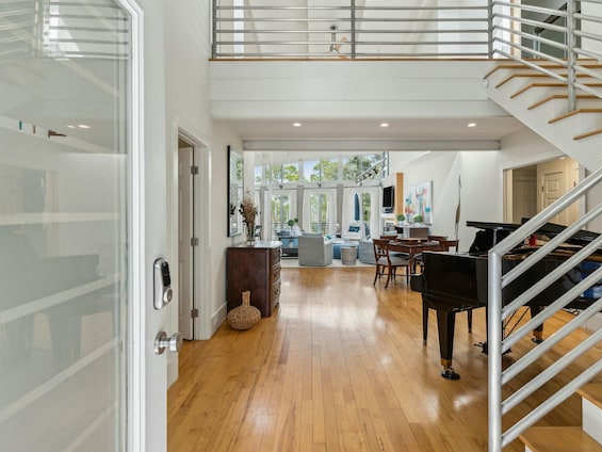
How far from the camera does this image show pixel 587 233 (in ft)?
10.0

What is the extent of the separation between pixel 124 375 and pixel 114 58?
872 mm

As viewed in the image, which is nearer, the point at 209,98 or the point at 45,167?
the point at 45,167

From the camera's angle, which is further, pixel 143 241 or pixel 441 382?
pixel 441 382

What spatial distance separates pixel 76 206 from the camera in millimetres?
893

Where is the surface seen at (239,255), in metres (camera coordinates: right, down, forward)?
(-0.76, 0.36, 4.55)

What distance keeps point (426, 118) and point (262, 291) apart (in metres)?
2.84

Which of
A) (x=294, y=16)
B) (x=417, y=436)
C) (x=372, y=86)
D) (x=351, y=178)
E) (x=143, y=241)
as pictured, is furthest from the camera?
(x=351, y=178)

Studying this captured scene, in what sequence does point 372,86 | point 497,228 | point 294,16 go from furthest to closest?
point 294,16 > point 372,86 > point 497,228

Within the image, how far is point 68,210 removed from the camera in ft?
2.86

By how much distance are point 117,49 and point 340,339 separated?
3362mm

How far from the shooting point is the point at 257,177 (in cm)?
1432

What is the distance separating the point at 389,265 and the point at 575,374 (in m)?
3.79

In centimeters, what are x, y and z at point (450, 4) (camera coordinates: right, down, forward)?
(293, -434, 701)

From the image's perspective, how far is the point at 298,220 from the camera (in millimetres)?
14414

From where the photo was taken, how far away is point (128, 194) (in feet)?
3.39

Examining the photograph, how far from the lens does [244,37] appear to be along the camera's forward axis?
6244 millimetres

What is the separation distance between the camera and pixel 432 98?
13.1ft

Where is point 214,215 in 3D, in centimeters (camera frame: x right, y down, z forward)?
(-95, -11, 407)

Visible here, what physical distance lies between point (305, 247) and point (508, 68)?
20.0 ft

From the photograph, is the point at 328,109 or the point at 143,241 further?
the point at 328,109

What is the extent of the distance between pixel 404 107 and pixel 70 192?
149 inches

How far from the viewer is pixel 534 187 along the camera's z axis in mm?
6275
